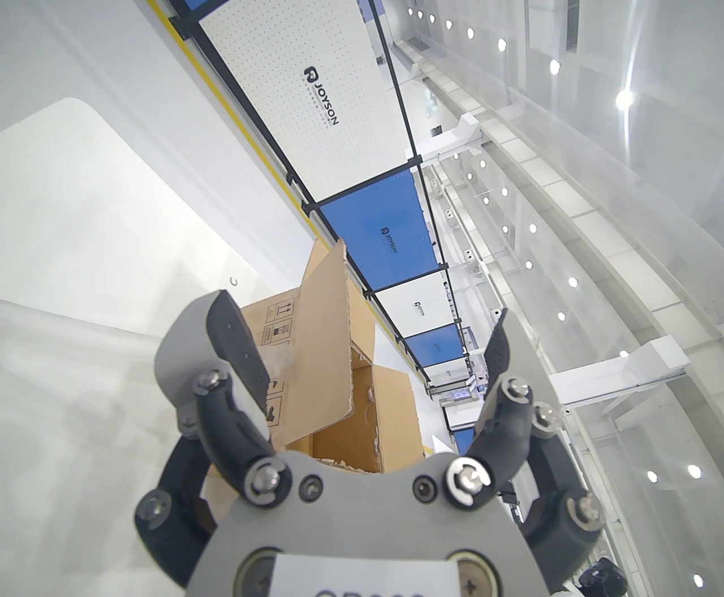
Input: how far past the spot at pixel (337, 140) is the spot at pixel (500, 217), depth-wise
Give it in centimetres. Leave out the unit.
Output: 504
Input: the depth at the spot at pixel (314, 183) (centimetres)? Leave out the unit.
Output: 253
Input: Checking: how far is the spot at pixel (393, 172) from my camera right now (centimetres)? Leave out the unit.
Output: 252
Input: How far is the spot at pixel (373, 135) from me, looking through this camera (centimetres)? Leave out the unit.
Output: 225
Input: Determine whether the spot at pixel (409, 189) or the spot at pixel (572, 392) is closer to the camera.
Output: spot at pixel (409, 189)
